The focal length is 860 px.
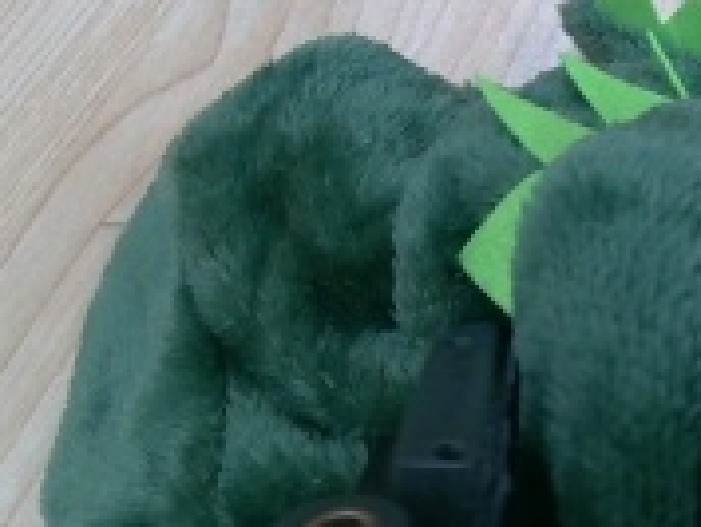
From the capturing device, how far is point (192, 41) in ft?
0.673

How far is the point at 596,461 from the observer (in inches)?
2.95

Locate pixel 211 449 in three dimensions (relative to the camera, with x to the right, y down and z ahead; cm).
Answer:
(-1.9, 2.7, 13.0)

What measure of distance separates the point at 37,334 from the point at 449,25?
0.108 m

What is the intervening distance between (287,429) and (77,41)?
0.401ft

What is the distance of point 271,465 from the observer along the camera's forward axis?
124 mm

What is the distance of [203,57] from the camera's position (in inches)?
8.01

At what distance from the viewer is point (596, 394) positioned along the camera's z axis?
7.6 cm

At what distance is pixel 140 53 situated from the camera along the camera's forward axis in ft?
0.679

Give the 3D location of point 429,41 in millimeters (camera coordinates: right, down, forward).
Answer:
(18, -48, 194)

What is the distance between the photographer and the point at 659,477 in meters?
0.073

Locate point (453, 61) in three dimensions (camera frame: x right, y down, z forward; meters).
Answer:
(0.023, -0.044, 0.191)

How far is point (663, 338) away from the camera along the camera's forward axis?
74 millimetres

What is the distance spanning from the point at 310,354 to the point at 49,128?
4.33 inches

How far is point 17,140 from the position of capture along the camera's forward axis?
0.206 metres
